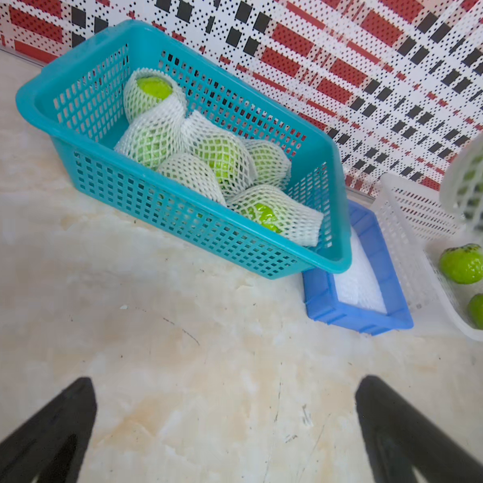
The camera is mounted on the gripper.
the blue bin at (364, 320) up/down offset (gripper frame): Down 14.7 centimetres.
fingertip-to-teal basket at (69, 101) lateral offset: Left 16.1 centimetres.
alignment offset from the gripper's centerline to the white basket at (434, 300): Right 26.5 centimetres and down 13.4 centimetres.
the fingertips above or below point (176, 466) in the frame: Above.
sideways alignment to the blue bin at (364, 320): Right 17.0 centimetres.
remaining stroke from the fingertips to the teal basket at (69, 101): 24.7 centimetres.
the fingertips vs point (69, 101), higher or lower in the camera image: Lower.
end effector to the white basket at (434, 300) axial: 21.1 centimetres.
